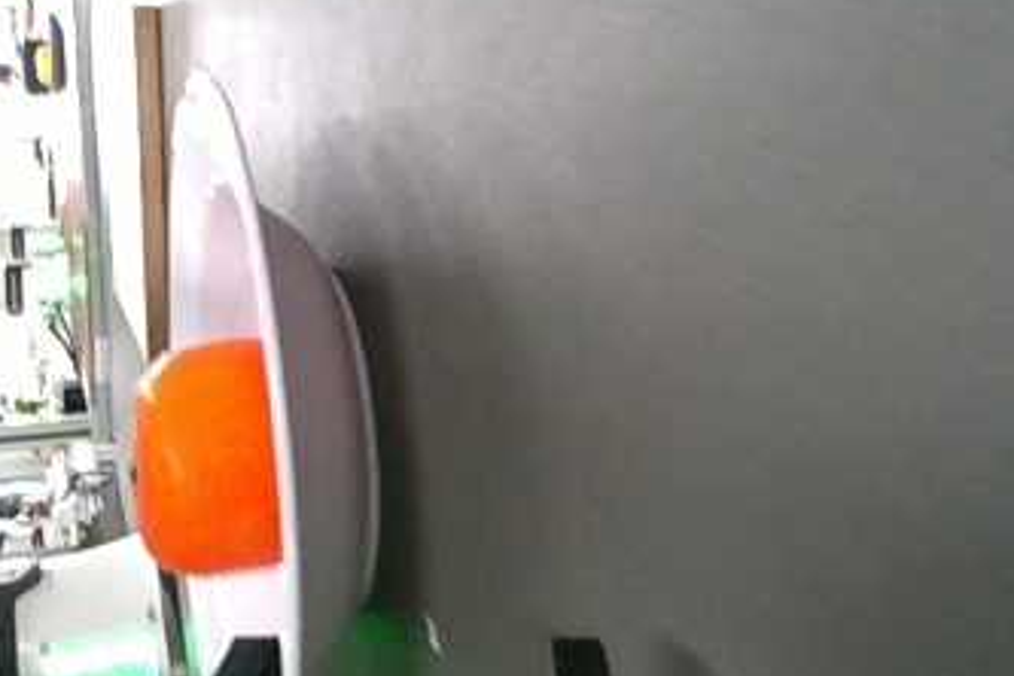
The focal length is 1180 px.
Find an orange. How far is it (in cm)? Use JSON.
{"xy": [205, 461], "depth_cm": 30.2}
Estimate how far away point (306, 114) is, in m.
0.364
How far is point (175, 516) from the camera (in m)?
0.307
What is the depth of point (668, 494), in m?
0.167
